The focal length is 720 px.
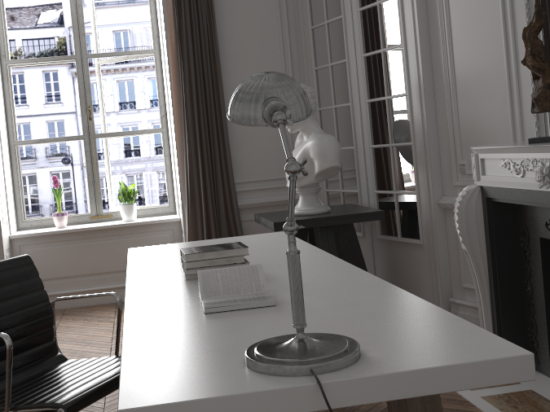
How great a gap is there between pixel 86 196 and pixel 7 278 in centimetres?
688

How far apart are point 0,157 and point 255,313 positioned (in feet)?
14.7

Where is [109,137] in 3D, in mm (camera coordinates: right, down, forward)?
(-1518, -631, 6502)

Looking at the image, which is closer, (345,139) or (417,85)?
(417,85)

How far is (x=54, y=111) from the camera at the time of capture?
9116mm

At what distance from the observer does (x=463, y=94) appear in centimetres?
449

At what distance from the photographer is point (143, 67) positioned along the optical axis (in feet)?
30.6

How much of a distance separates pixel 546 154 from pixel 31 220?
469 cm

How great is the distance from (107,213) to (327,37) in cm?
257

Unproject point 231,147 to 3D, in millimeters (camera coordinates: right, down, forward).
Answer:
(-366, -494, 6071)

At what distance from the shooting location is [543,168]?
3.19 meters

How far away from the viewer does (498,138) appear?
4279 mm

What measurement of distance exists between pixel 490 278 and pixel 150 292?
77.0 inches

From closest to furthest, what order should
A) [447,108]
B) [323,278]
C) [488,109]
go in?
[323,278], [488,109], [447,108]

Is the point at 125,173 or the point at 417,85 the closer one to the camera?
the point at 417,85

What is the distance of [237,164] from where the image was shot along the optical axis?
6087 mm

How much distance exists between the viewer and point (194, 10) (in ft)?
19.0

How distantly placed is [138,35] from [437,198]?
577 cm

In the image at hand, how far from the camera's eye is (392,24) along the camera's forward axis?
492 centimetres

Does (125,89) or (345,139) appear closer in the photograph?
(345,139)

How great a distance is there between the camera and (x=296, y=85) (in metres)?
1.84

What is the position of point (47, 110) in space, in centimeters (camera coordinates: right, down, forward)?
(-294, -124, 909)

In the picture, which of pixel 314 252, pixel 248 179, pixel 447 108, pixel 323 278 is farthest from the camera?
pixel 248 179
